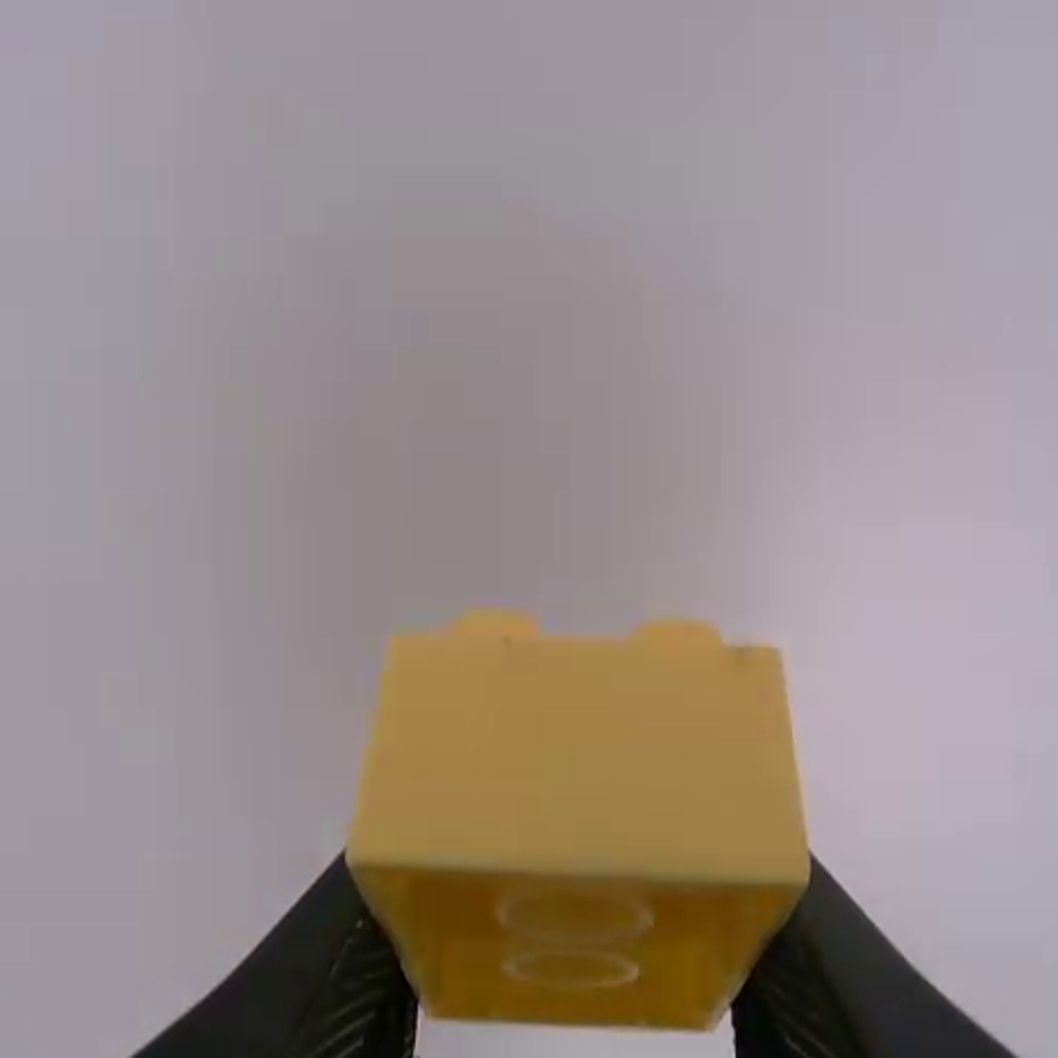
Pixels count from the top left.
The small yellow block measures 3 cm across.
